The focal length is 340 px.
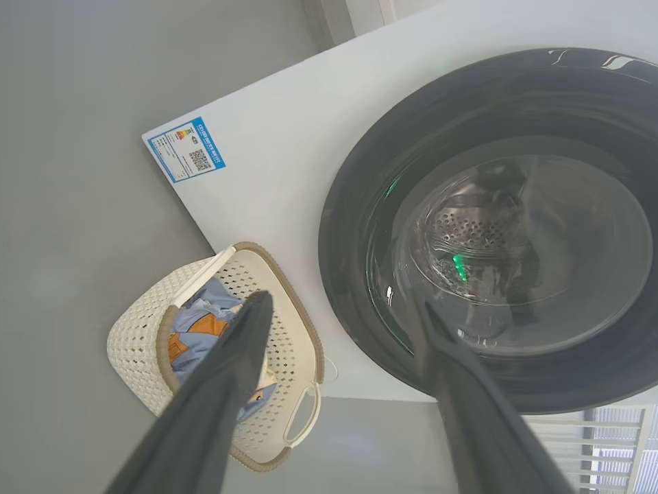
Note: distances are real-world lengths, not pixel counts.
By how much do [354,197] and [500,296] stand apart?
10.87 inches

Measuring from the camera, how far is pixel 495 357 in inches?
18.88

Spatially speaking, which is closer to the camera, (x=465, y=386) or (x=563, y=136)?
(x=465, y=386)

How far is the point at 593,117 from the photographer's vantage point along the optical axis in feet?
0.92

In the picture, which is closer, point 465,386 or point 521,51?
point 465,386

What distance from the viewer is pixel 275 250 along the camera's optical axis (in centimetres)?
46.4

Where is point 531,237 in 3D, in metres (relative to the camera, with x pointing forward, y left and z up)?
(0.417, -0.255, 0.012)

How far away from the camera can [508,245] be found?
1.434 feet

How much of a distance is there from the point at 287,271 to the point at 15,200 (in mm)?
316

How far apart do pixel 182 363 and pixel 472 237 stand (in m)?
0.41

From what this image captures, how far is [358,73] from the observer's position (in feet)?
1.04

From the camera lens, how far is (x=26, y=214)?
382 millimetres

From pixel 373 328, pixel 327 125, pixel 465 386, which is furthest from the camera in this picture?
pixel 373 328

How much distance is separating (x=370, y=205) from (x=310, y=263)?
142 millimetres

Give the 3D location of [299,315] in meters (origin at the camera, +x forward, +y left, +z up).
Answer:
(0.511, 0.044, -0.102)

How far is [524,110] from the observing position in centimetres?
28.8

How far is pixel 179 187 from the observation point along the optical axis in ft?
1.44

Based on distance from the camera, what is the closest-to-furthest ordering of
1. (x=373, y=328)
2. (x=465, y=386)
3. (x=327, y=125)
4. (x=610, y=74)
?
(x=465, y=386), (x=610, y=74), (x=327, y=125), (x=373, y=328)

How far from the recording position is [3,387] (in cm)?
34.0

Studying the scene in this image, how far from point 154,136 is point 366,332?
369 mm

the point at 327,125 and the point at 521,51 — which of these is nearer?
the point at 521,51

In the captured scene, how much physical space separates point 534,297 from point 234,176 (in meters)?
0.42

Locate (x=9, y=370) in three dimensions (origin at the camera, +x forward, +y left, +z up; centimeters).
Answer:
(34.6, 32.3, -12.4)
